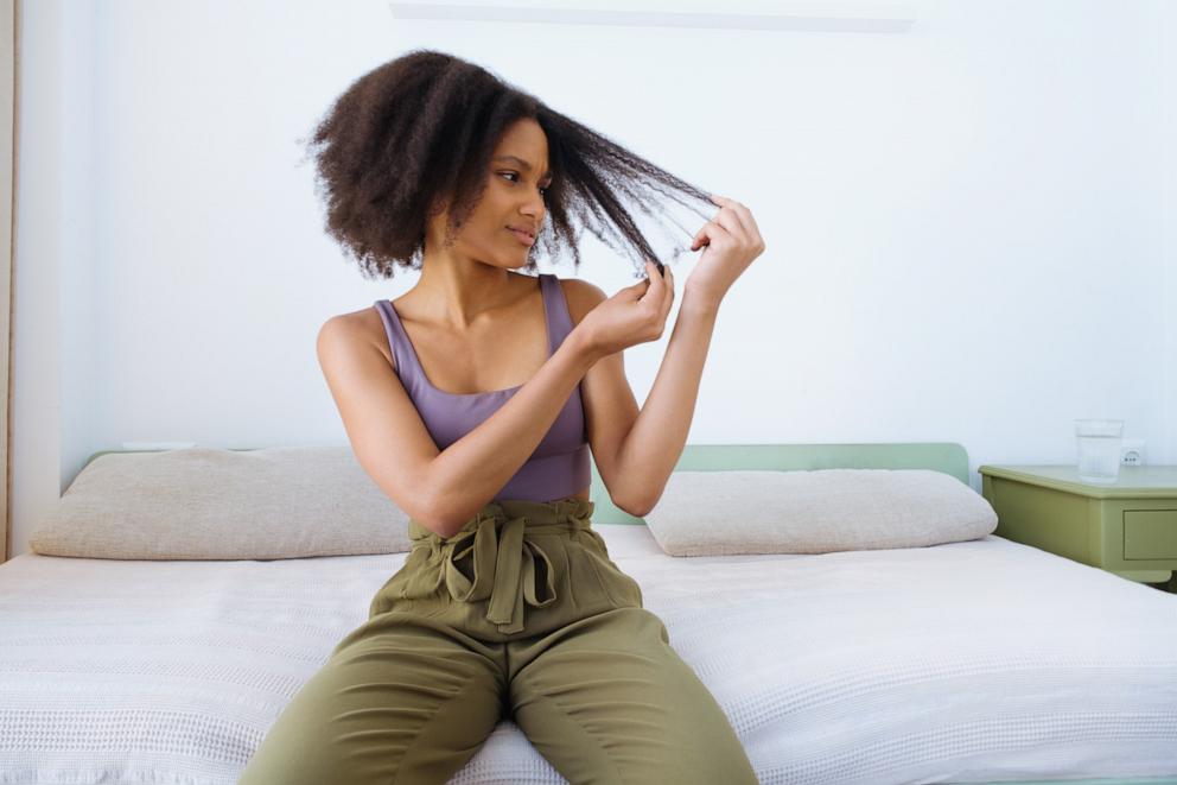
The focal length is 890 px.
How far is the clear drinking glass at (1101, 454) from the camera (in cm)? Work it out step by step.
Edges: (1099, 419), (1099, 481)
True span ~ 15.8 cm
Span in the image = 481 - 419 = 62 px
Distance from the camera = focal length * true span / span in the image = 890 * 15.8 / 62 = 226.8 cm
